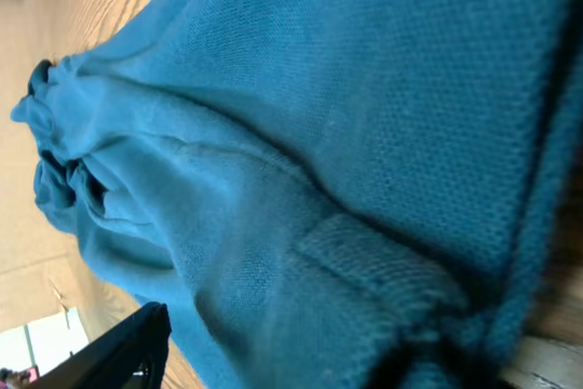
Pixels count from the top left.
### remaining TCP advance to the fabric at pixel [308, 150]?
Something like 2.1 centimeters.

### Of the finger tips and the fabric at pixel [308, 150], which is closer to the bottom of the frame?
The finger tips are closer to the bottom edge than the fabric at pixel [308, 150].

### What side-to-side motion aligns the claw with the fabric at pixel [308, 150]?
1.1 centimeters to the right.

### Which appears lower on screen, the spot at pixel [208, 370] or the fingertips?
In the frame, the spot at pixel [208, 370] appears lower than the fingertips.

